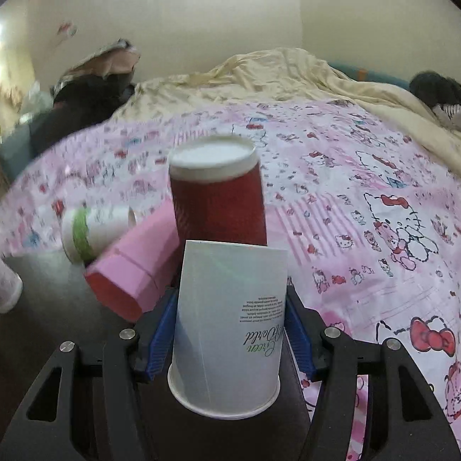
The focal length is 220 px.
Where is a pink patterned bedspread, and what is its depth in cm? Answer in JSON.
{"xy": [394, 250], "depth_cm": 19.9}
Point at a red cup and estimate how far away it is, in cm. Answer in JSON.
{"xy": [215, 179], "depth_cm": 12.0}
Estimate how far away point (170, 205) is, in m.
0.228
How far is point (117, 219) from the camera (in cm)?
21.6
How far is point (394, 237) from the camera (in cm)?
21.2
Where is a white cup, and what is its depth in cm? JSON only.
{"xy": [229, 325], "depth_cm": 8.9}
